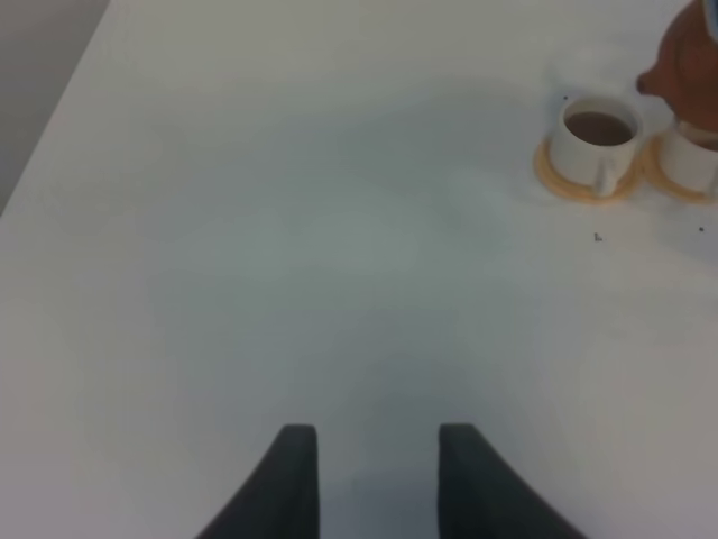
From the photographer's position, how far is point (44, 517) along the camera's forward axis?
315mm

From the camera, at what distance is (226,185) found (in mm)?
425

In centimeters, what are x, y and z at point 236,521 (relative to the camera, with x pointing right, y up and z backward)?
(-1.6, -3.1, -8.7)

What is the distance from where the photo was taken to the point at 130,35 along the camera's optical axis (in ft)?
1.69

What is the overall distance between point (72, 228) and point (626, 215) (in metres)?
0.33

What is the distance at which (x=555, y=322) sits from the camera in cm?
35.7

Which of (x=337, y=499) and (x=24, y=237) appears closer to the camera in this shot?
(x=337, y=499)

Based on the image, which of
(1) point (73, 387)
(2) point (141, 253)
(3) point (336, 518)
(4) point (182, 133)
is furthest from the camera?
(4) point (182, 133)

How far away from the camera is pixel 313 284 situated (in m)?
0.38

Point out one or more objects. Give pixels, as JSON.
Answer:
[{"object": "brown teapot", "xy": [687, 57]}]

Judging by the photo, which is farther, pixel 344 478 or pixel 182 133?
pixel 182 133

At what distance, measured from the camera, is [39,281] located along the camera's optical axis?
39.3 centimetres

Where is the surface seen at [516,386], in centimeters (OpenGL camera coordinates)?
(7.5, -5.6, -33.8)

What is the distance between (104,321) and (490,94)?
0.921ft

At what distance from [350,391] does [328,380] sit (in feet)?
0.04

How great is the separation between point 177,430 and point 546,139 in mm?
274

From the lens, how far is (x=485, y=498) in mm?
92

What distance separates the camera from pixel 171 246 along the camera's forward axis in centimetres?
40.1
